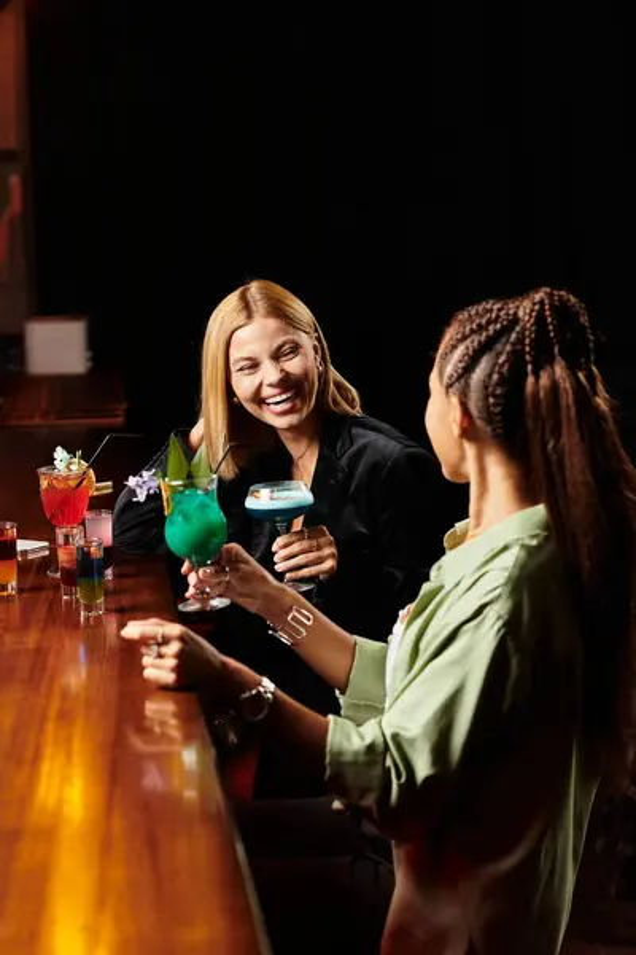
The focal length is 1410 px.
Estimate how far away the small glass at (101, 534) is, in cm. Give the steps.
Opposite edges: (104, 509), (106, 580)
Actual span: about 14.7 cm
Apparent span = sqrt((106 - 104)^2 + (580 - 509)^2) = 71 px
Distance from the camera = focal length * actual span / apparent span = 1410 * 14.7 / 71 = 291.9 cm
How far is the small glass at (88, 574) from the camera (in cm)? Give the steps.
Opposite edges: (89, 540), (91, 616)
Actual span: about 14.0 cm
Apparent span = sqrt((91 - 89)^2 + (616 - 540)^2) = 76 px
Distance from the camera = focal length * actual span / apparent span = 1410 * 14.0 / 76 = 259.7 cm
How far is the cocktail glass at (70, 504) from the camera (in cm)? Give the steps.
Opposite edges: (55, 467), (55, 537)
Actual span: about 14.9 cm
Apparent span = 537 - 467 = 70 px
Distance from the camera = focal length * actual span / apparent span = 1410 * 14.9 / 70 = 300.1 cm
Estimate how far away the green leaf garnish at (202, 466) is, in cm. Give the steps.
Opposite edges: (198, 448), (207, 487)
Actual span: about 7.6 cm
Apparent span = sqrt((207 - 198)^2 + (487 - 448)^2) = 40 px
Distance from the camera = focal length * actual span / apparent span = 1410 * 7.6 / 40 = 267.9 cm
